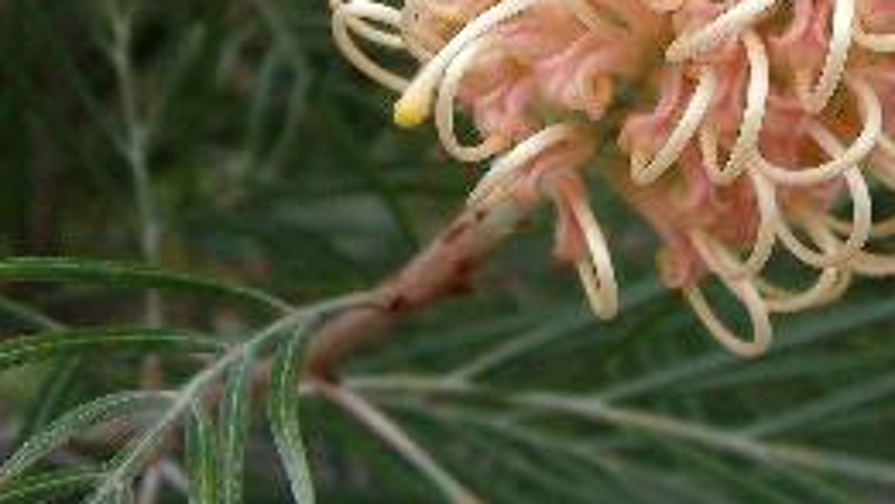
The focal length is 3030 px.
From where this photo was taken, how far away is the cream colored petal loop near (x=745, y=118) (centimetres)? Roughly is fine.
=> Roughly 30cm from the viewpoint.
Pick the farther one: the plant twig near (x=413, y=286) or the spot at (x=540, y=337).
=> The spot at (x=540, y=337) sits farther back.
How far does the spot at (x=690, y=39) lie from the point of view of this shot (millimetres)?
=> It's about 304mm away.
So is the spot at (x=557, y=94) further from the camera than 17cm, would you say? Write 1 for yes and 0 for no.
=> 1
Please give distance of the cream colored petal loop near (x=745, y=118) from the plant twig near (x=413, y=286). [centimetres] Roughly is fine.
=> Straight line: 6cm.
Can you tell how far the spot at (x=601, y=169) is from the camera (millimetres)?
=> 330mm from the camera.
